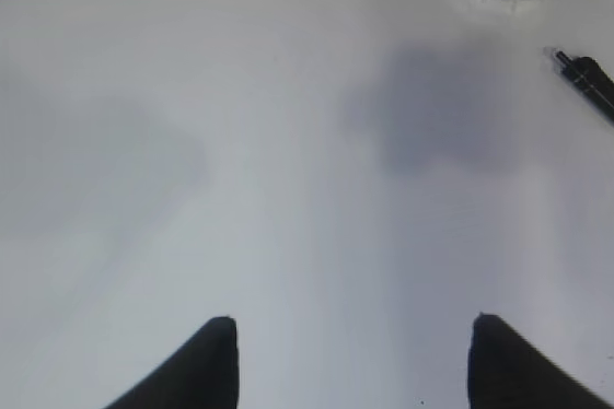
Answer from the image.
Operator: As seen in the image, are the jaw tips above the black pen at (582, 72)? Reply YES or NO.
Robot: NO.
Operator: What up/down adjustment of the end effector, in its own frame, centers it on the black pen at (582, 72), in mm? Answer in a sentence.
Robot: To bring the jaws onto the black pen vertically in the wrist view, the gripper should travel 39 mm up.
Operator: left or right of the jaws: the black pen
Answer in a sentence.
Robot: In this image, the black pen sits on the gripper's right.
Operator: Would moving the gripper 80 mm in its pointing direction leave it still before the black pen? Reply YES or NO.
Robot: YES
